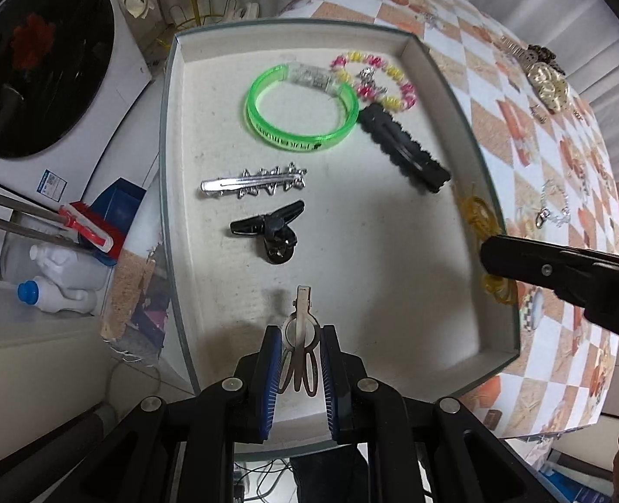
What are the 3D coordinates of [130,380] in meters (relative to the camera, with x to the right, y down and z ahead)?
(-0.537, 0.381, 0.601)

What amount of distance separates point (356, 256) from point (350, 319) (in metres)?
0.04

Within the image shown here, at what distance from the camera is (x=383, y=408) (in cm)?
6.4

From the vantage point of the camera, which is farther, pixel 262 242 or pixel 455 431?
pixel 262 242

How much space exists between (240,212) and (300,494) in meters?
0.41

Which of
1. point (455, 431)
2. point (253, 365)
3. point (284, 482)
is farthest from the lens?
point (284, 482)

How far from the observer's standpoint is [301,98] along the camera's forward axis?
0.17 metres

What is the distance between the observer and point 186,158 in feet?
0.51

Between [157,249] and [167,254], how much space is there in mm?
44

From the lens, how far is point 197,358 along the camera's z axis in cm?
12.0

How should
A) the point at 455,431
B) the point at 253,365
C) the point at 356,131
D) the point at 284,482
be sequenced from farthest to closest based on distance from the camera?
the point at 284,482 → the point at 356,131 → the point at 253,365 → the point at 455,431

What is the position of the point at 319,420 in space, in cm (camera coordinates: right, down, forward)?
(0.7, 10.3, 14.1)

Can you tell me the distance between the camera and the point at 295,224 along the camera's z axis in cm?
15.8

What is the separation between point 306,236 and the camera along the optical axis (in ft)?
0.52

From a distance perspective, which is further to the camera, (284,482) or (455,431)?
(284,482)

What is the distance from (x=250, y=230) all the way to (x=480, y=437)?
137 mm

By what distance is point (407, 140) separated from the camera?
0.578 feet

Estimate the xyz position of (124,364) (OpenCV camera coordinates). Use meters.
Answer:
(-0.553, 0.331, 0.606)

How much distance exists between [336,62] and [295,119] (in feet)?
0.24

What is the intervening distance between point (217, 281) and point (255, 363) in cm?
7.0

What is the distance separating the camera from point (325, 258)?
0.16 metres

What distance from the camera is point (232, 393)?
70 mm
